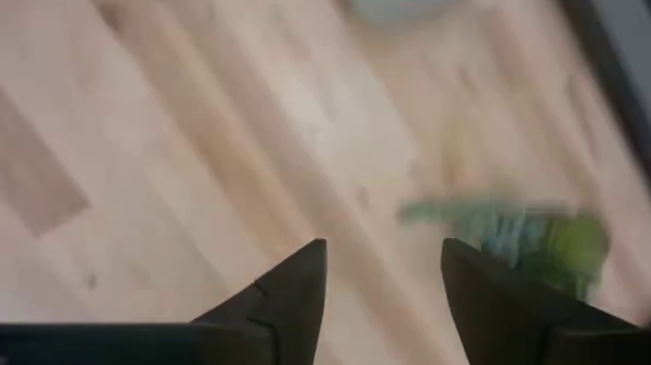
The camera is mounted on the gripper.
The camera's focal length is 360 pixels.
What's the fingertip-to-target distance if the target is the basket seen at (526, 236)?
A) 9 in
B) 4 in
C) 44 in
D) 20 in

A) 9 in

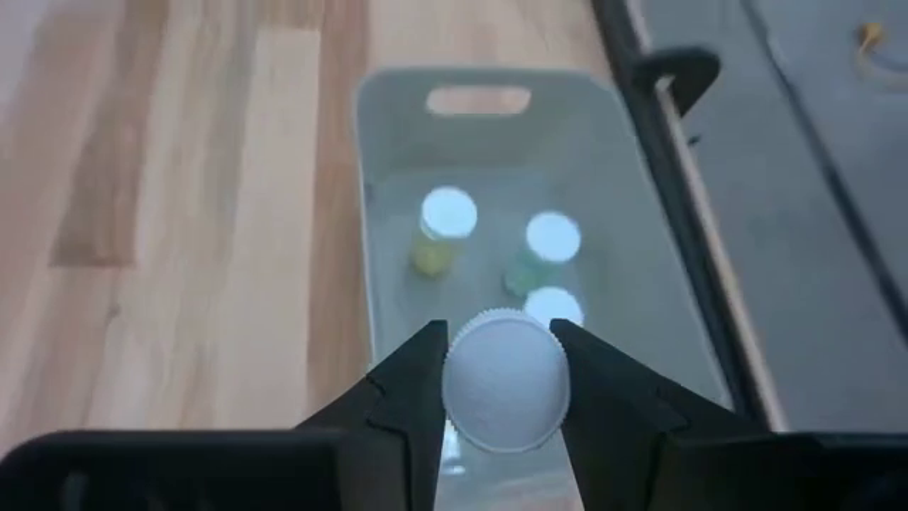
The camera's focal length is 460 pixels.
What's the fingertip-to-target distance if the target is the white-capped pill bottle?
A) 2 in
B) 1 in
C) 4 in

B) 1 in

